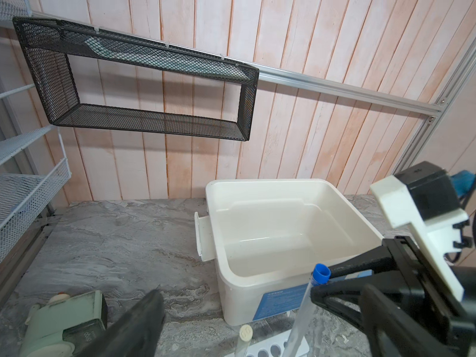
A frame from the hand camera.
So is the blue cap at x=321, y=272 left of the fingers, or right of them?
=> Right
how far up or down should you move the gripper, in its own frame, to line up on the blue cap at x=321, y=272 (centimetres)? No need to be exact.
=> Down 8 centimetres
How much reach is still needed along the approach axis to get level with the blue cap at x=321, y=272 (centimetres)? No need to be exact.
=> Roughly 8 centimetres
